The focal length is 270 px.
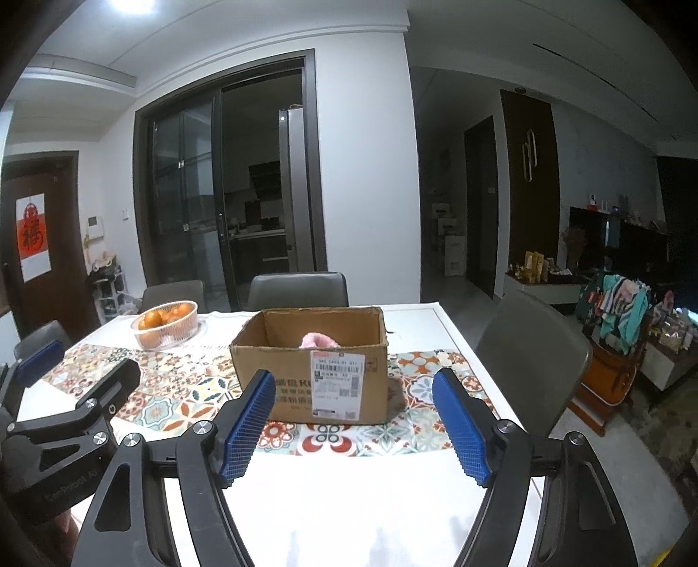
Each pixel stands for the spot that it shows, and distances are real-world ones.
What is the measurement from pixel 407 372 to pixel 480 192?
3234 mm

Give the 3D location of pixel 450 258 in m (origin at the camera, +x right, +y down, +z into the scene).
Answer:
(1.350, -0.579, 3.530)

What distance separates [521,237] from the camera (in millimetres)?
2216

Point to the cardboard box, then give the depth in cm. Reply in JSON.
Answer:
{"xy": [312, 371], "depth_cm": 36.2}

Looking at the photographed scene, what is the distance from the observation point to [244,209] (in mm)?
3580

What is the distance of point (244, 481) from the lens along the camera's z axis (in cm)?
29.0

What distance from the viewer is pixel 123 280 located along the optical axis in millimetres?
1704

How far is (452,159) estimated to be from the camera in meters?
3.29

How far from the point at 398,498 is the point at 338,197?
1.52 meters

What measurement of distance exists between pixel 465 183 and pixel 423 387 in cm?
355.7

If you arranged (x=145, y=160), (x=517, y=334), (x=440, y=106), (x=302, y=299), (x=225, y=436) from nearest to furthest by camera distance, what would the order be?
(x=225, y=436) < (x=517, y=334) < (x=302, y=299) < (x=145, y=160) < (x=440, y=106)

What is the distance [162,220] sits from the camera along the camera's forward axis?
5.533 ft

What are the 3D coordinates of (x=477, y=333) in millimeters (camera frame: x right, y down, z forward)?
(1044, 274, 2078)

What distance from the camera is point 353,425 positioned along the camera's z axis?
40.2cm

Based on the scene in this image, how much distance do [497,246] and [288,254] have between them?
84.48 inches

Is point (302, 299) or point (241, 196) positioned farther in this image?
point (241, 196)

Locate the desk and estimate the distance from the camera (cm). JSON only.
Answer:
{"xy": [349, 502], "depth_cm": 26.7}

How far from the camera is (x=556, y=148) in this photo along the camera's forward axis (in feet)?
6.05

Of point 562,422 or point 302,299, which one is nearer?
point 302,299
